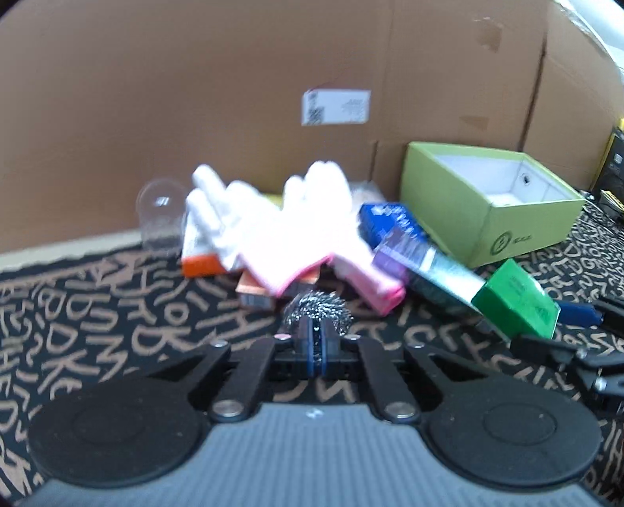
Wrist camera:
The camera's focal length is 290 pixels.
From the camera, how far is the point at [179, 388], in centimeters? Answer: 6.5 cm
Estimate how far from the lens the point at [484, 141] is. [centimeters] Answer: 39.9 cm
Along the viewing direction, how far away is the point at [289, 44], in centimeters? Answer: 24.7 cm
